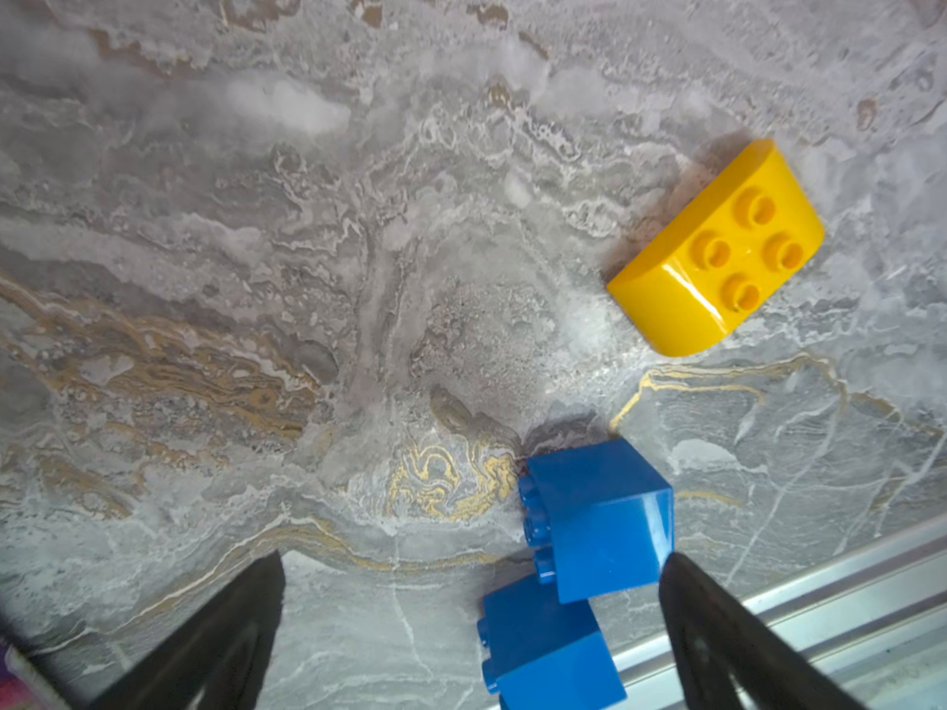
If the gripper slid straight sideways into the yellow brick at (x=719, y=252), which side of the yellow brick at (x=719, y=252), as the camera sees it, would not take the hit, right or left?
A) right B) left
A) right
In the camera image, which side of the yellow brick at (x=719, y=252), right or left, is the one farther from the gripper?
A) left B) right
B) right
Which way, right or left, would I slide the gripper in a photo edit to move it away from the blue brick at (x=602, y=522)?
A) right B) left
B) left
